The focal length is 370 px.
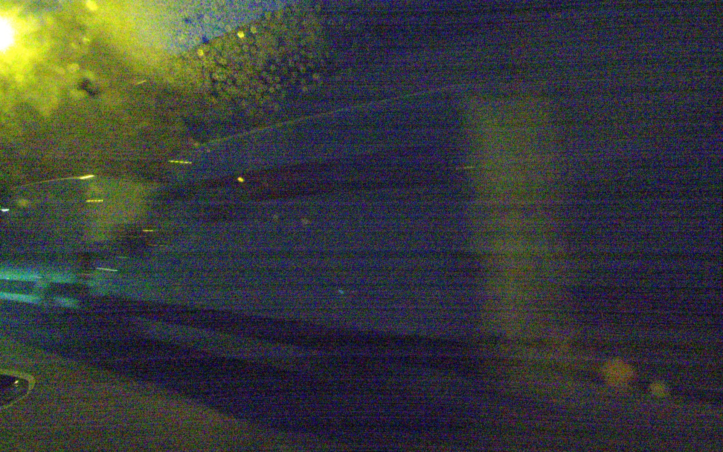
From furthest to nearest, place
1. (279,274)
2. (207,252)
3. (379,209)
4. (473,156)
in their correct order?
(207,252) → (279,274) → (379,209) → (473,156)

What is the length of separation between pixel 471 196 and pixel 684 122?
23.0ft

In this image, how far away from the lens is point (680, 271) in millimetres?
6848

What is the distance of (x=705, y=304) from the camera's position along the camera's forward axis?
664 centimetres

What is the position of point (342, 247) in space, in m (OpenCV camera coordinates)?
(-0.16, 0.11, 3.01)

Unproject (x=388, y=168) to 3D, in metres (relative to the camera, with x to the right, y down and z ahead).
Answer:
(0.20, -0.48, 2.85)

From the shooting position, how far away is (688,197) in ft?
22.3

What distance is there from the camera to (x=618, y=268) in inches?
289

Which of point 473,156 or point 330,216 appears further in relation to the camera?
point 330,216

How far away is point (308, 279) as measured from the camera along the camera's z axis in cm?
313

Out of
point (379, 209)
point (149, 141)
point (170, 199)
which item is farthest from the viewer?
point (149, 141)

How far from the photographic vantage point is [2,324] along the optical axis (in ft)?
21.0

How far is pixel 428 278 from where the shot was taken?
8.40 feet

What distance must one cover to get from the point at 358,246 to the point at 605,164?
270 inches

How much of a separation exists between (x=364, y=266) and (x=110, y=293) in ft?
13.1

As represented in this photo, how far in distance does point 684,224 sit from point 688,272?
0.85 meters

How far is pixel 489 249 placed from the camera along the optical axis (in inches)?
94.3

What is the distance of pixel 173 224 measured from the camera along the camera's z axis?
4.28 m

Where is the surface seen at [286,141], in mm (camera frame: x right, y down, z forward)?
(-714, -832, 3504)

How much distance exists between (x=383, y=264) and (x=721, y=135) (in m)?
7.53

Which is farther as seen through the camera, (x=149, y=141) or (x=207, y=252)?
(x=149, y=141)

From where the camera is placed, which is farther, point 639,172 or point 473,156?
point 639,172

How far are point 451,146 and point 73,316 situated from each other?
25.9ft
